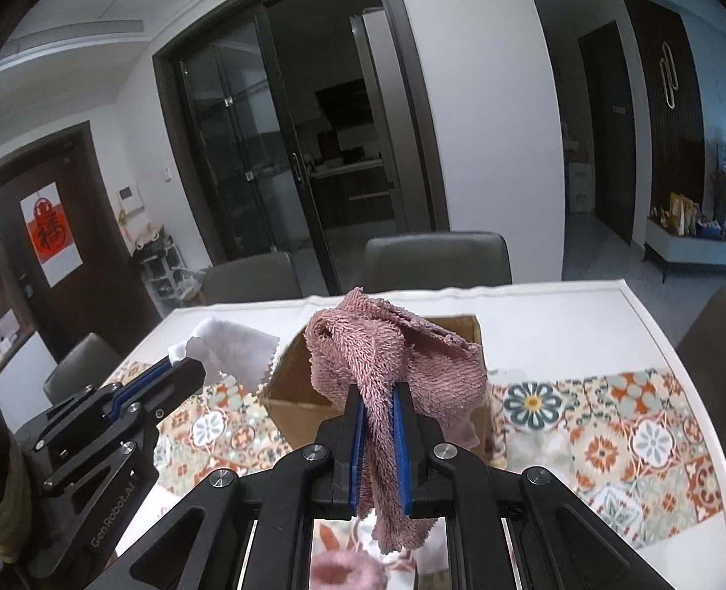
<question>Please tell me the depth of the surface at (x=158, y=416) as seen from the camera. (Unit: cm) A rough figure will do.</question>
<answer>11</answer>
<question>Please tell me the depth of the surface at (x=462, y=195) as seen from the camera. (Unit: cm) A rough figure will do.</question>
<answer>132</answer>
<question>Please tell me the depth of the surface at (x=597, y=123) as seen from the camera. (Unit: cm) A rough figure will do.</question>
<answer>215</answer>
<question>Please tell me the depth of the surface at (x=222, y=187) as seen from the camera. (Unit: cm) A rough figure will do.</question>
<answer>176</answer>
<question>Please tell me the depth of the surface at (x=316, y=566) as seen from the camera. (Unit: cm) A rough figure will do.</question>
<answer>21</answer>
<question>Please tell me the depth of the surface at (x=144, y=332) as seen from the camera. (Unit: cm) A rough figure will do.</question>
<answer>188</answer>
